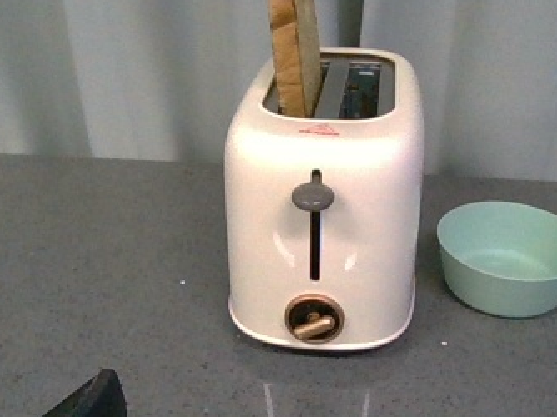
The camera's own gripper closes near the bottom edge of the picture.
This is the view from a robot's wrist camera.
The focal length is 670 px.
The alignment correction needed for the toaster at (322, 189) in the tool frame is 0.4 inches to the left and 3.3 inches down.
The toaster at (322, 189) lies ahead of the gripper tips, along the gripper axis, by 10.4 inches.
